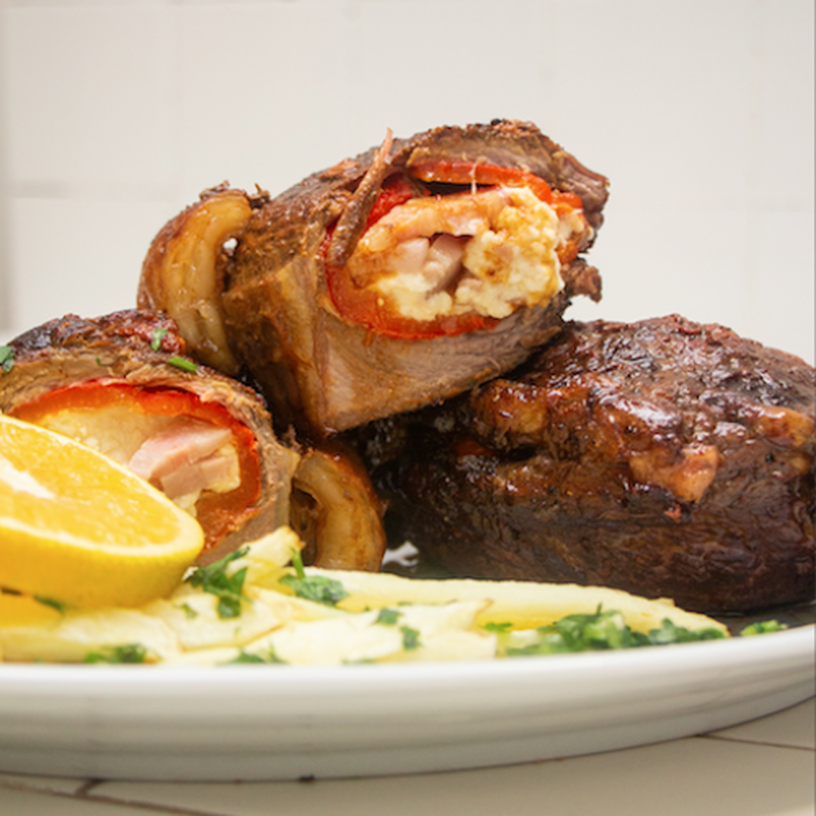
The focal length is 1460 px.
- Which object, the green herb flake near [222, 583] or the sliced meat roll near [394, 271], has more distance to the camera?
- the sliced meat roll
- How far off is the sliced meat roll near [394, 271] from the point at [431, 648]?
- about 4.1 inches
- Tell me the distance between the camera and the potato slice with parsley near [514, 601].
- about 11.5 inches
- How far away from the viewer does the red tomato slice near [397, 196] sit?
- about 13.8 inches
- Do you think the point at [131, 563] or the point at [684, 496] is closer to the camera?
- the point at [131, 563]
